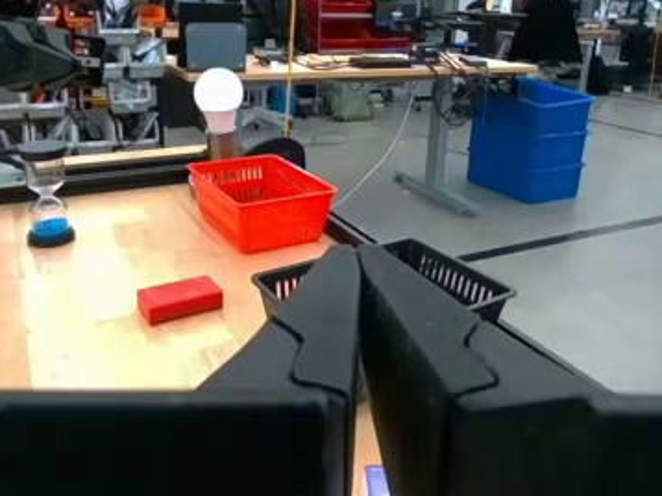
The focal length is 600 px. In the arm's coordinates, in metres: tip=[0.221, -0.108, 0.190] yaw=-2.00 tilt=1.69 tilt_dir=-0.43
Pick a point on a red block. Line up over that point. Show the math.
Red block: at (167, 302)
Going straight down, the gripper lands: below the picture
Error right in the picture ≈ -0.103 m
Error up in the picture ≈ 0.324 m
Picture right, in the arm's axes = (cos(yaw), sin(yaw)) = (cos(-2.00), sin(-2.00)) = (-0.416, -0.909)
Picture up, in the arm's axes = (-sin(yaw), cos(yaw)) = (0.909, -0.416)
Move = error right * picture right + error up * picture up = -0.103 * (-0.416, -0.909) + 0.324 * (0.909, -0.416) = (0.337, -0.041) m
New position = tip + move = (0.221, -0.108) + (0.337, -0.041) = (0.558, -0.149) m
Length of the move = sqrt(0.337^2 + (-0.041)^2) = 0.339 m
Lined up before the move (within 0.02 m)? 0.339 >= 0.02, so no
